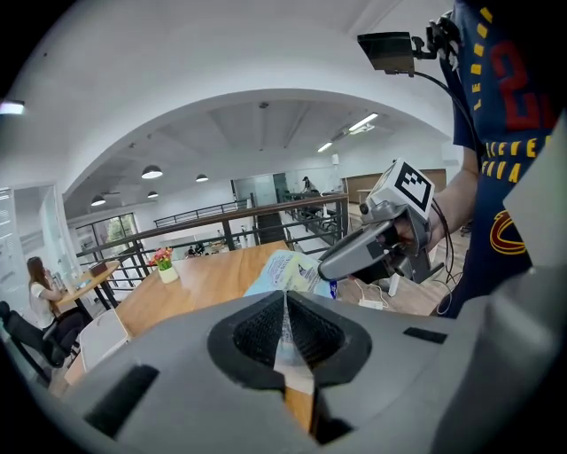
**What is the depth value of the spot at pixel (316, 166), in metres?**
Around 6.695 metres.

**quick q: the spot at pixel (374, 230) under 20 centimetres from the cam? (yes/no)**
Yes.

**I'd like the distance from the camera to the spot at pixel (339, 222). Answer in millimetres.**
It's about 1497 millimetres away.

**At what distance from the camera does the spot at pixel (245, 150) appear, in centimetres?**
579.2 centimetres from the camera.

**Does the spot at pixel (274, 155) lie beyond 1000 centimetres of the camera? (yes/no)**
No.

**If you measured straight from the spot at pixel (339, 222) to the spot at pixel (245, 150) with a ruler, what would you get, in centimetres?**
613.4 centimetres

